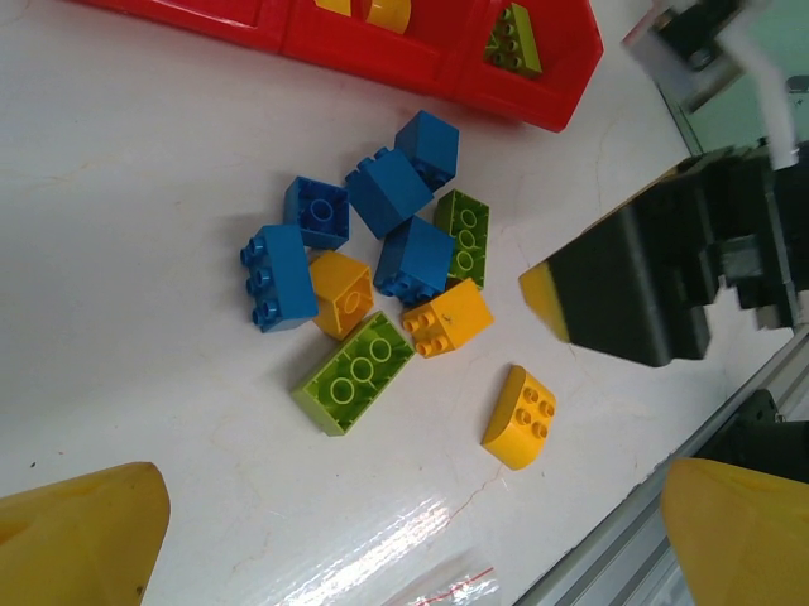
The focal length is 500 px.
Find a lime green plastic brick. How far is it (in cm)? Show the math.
Pixel: (335, 397)
Opposite edges: (312, 419), (400, 333)
Apparent size = sqrt((400 - 312)^2 + (419 - 333)^2) = 123 px
True size ≈ 6.6 cm
Depth = focal length * true size / apparent size = 500 * 6.6 / 123 = 26.8 cm
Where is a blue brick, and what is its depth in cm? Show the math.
Pixel: (273, 255)
Opposite edges: (267, 226), (288, 327)
Apparent size = sqrt((288 - 267)^2 + (327 - 226)^2) = 103 px
True size ≈ 5.0 cm
Depth = focal length * true size / apparent size = 500 * 5.0 / 103 = 24.3 cm
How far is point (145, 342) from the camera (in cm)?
22.7
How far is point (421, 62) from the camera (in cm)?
31.9
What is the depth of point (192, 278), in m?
0.25
